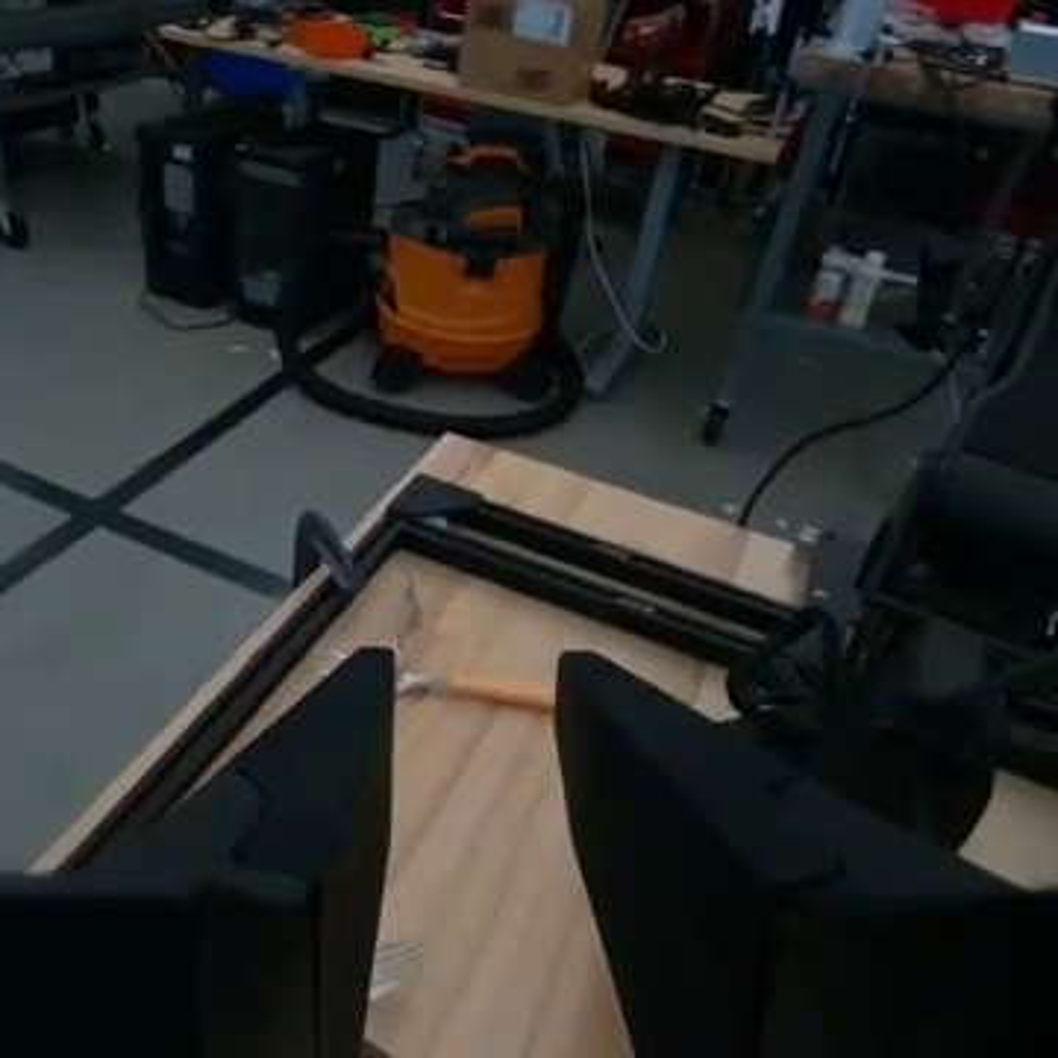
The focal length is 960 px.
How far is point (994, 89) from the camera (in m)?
2.011
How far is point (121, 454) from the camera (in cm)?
239.8
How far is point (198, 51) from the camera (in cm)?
302.1
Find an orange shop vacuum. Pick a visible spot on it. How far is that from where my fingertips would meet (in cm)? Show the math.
Where the fingertips would meet: at (494, 704), depth ≈ 11.0 cm
Orange shop vacuum: at (480, 245), depth ≈ 259.7 cm
Forward = object depth - fingertip depth = 259.7 - 11.0 = 248.7 cm
Right of the fingertips ≈ 19.4 cm
Down from the fingertips ≈ -81.8 cm
Total distance = √(forward² + right² + down²) = √(248.7² + 19.4² + (-81.8)²) = 262.5 cm
